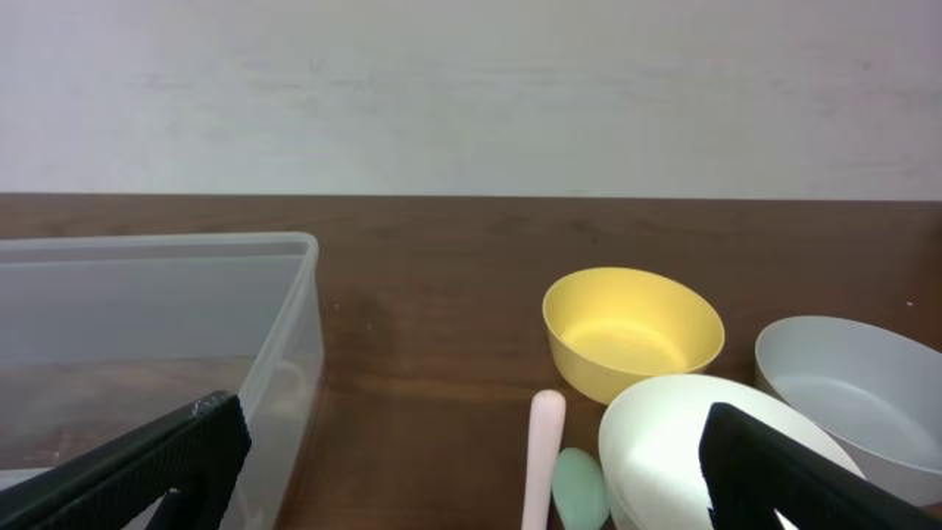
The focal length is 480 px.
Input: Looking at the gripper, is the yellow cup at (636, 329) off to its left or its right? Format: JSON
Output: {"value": "right"}
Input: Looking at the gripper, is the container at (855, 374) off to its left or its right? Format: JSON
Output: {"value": "right"}
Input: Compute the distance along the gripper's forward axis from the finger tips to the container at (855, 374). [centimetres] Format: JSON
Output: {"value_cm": 18.9}
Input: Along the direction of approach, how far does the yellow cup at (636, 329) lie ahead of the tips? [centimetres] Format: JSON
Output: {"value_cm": 25.2}
